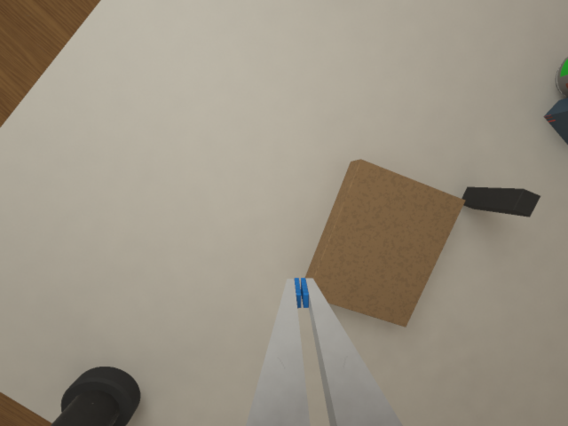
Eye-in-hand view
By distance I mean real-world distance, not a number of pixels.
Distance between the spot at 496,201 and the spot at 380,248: 0.137 m
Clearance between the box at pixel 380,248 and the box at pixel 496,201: 0.023 m
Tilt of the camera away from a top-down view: 9 degrees
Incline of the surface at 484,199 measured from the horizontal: 90 degrees
